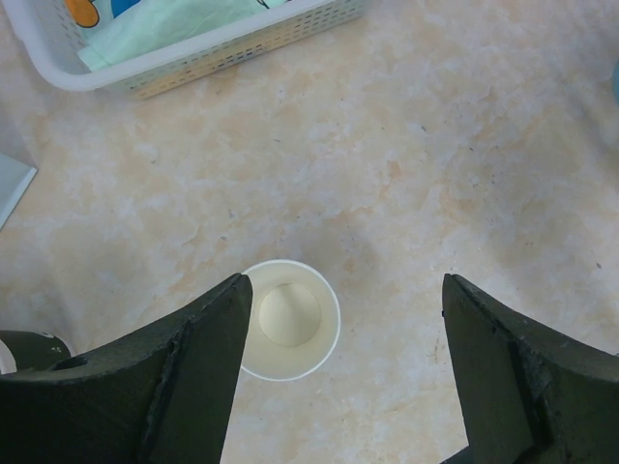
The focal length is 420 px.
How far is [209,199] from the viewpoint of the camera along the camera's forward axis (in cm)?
43.8

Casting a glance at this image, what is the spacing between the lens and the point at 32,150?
1.481 feet

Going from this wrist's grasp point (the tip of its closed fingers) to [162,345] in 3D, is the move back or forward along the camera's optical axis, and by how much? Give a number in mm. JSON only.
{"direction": "back", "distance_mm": 61}

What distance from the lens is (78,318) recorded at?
422mm

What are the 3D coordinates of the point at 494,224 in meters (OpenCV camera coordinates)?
(0.195, -0.008, 0.425)

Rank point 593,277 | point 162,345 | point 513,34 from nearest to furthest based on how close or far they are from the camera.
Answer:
point 162,345 → point 593,277 → point 513,34

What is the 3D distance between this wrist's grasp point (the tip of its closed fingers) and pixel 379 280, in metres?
0.278

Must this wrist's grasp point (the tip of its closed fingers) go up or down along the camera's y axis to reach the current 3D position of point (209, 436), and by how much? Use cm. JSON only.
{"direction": "down", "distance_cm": 3.3}

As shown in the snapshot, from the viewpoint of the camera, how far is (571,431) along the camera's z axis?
2.43 inches

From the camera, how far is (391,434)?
395mm

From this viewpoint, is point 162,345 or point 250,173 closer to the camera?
point 162,345

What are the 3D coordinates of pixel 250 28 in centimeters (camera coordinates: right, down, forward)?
(-4.9, -17.2, 35.7)

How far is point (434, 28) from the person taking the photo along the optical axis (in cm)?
46.5

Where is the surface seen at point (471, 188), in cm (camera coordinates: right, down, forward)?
(17.3, -4.7, 43.2)

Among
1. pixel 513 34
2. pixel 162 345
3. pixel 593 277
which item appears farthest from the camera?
pixel 513 34

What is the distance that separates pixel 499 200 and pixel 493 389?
37.7cm

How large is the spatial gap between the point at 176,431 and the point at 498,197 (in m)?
0.418

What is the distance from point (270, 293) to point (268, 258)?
0.114 ft

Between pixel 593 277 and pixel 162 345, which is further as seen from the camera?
pixel 593 277

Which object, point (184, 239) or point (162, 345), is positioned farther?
point (184, 239)

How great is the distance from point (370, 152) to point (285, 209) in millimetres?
109

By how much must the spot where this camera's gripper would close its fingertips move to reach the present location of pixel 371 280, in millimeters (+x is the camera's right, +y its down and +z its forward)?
(51, 30, 271)

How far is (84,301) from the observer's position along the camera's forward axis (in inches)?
16.70

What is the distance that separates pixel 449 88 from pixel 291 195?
21.2cm

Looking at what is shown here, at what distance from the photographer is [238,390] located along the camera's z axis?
1.332ft

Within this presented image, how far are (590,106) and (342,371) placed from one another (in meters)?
0.400

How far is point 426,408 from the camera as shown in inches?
15.64
